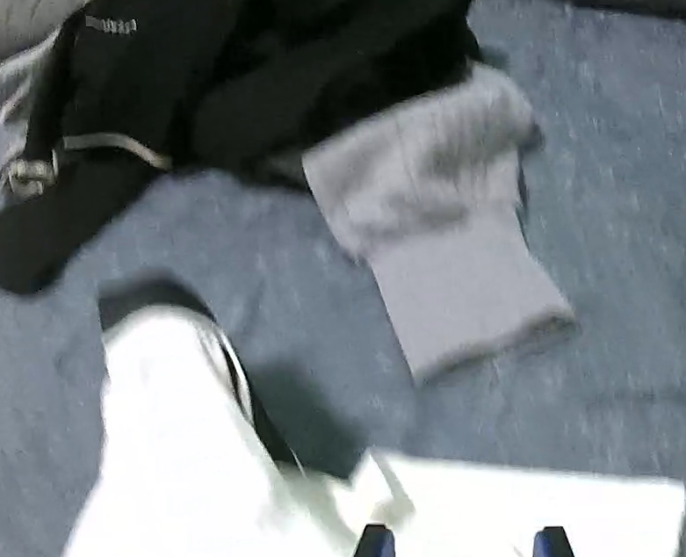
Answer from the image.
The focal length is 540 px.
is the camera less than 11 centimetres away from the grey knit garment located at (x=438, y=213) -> no
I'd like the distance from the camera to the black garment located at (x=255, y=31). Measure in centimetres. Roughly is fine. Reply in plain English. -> The distance between the lens and the black garment located at (x=255, y=31) is 33 centimetres.
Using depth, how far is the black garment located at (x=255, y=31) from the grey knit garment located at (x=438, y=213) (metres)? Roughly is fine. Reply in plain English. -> The estimated distance from the grey knit garment located at (x=438, y=213) to the black garment located at (x=255, y=31) is 0.18 metres.
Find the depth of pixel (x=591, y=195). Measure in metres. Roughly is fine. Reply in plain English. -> The z-distance from the camera to pixel (x=591, y=195) is 0.27 metres.
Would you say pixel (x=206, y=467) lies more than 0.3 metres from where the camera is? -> no
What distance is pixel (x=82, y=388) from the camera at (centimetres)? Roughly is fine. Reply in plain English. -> From the viewpoint of this photo, pixel (x=82, y=388) is 28 centimetres away.
